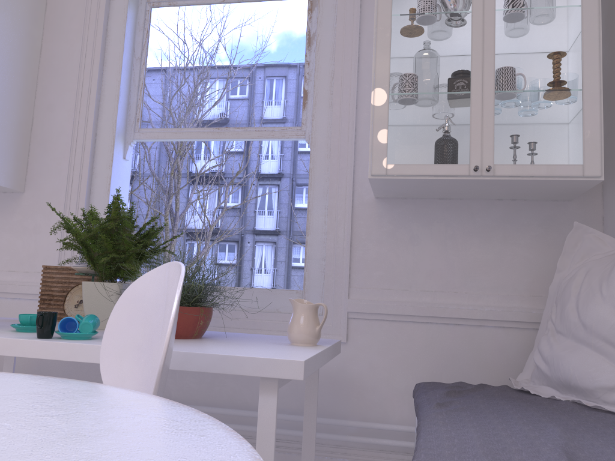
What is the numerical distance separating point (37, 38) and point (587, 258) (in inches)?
112

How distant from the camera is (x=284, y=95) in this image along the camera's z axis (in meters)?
2.70

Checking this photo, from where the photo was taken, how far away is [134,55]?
2876 mm

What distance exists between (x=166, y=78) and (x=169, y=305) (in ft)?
6.57

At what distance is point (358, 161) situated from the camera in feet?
7.98

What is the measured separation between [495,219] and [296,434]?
125 centimetres

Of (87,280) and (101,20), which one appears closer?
(87,280)

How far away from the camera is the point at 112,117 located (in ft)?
9.00

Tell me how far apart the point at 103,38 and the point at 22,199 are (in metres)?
0.94

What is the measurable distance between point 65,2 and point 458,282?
97.7 inches

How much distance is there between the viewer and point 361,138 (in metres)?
2.44

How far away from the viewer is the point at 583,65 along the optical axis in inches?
75.3

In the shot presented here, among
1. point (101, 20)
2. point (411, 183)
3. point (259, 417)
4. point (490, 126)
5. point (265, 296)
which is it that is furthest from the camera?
point (101, 20)

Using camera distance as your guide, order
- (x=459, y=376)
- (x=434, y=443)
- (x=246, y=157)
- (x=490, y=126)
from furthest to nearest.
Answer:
(x=246, y=157), (x=459, y=376), (x=490, y=126), (x=434, y=443)

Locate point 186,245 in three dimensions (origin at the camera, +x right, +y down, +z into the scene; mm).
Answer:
(-1389, 169, 6115)

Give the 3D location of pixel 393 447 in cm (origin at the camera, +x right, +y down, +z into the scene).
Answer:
(36, 92, 224)

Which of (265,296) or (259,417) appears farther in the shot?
(265,296)

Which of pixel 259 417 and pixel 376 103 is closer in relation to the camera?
pixel 259 417

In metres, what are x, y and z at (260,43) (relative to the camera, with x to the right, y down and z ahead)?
(-0.24, -0.97, 2.76)

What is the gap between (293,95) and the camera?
2691mm

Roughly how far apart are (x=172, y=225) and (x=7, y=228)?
1.74 meters

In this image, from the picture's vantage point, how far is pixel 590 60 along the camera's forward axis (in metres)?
1.91

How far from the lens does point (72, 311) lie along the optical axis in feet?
6.85
